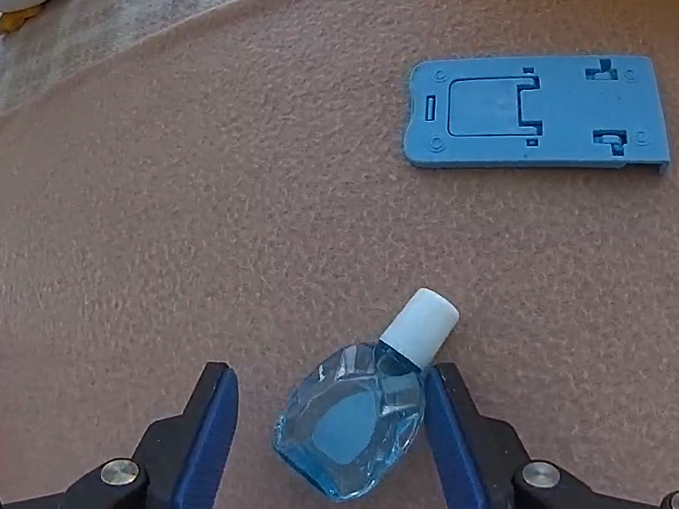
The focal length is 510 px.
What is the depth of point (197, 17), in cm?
20.2
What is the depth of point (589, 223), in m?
0.126
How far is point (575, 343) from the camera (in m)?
0.118
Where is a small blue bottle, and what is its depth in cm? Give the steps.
Position in the image: (351, 418)
Edges: (336, 352), (417, 428)
Apparent size = sqrt((417 - 336)^2 + (428 - 352)^2) = 111 px
Physical size: about 2.6 cm
Depth = focal length * physical size / apparent size = 510 * 2.6 / 111 = 11.9 cm
